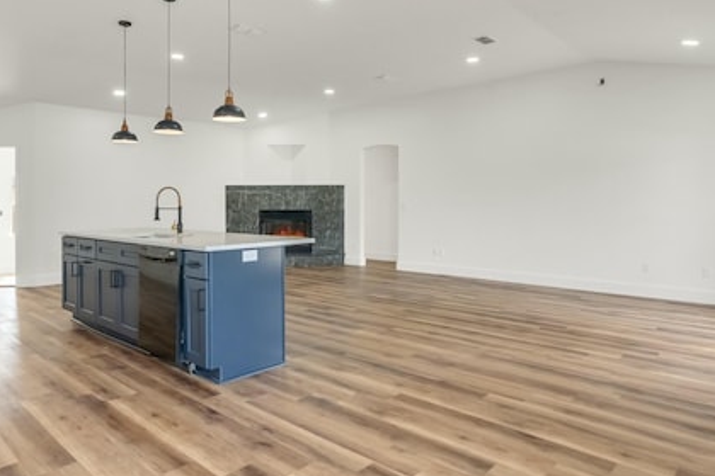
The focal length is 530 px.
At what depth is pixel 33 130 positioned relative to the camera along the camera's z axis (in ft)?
24.1

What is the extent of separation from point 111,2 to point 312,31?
5.95ft

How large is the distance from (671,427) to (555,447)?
2.46ft

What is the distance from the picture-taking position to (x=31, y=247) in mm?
7480

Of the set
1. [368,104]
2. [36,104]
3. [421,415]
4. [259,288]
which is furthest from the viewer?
[368,104]

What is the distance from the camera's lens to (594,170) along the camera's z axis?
268 inches

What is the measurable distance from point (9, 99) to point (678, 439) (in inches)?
327

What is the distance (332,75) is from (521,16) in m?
2.82

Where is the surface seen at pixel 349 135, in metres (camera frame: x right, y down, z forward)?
(-0.14, -1.91, 9.55)

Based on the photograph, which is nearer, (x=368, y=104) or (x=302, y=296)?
(x=302, y=296)

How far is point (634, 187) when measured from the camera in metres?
6.52

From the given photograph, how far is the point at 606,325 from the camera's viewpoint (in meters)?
5.18

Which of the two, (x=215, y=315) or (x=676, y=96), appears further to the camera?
(x=676, y=96)

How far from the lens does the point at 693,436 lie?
2.85 metres

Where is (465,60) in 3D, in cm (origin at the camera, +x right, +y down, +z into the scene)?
(134, -221, 636)

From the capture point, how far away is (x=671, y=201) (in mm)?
6269

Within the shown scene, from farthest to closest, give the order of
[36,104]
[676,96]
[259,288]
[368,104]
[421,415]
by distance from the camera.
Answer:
[368,104] → [36,104] → [676,96] → [259,288] → [421,415]

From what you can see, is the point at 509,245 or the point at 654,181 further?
the point at 509,245

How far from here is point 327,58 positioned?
607 cm

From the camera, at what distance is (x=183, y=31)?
4880 millimetres

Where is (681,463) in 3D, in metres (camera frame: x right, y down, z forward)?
(1.50, 1.04, 2.56)

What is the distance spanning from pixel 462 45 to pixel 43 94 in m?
5.60

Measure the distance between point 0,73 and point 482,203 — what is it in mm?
6485
